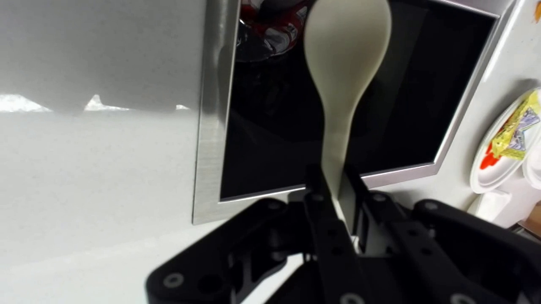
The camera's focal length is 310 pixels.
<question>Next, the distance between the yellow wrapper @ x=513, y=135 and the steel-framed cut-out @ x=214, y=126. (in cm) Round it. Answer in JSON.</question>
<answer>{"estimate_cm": 38}</answer>
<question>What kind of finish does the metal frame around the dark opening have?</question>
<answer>A brushed, silvery metal finish</answer>
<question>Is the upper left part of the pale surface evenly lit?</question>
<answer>No, a shadow covers part of it</answer>
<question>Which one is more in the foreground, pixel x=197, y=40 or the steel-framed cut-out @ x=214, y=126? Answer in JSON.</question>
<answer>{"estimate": "pixel x=197, y=40"}</answer>
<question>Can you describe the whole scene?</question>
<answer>A black gripper holds a pale spoon-shaped utensil over a dark rectangular opening with a silver metal frame, set in a light grey or white surface. Something red and shiny is partly visible inside the opening. On the right, a white plate holds a yellow packet and something red-orange.</answer>
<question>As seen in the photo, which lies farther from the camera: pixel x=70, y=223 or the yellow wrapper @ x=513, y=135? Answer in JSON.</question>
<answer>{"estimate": "yellow wrapper @ x=513, y=135"}</answer>
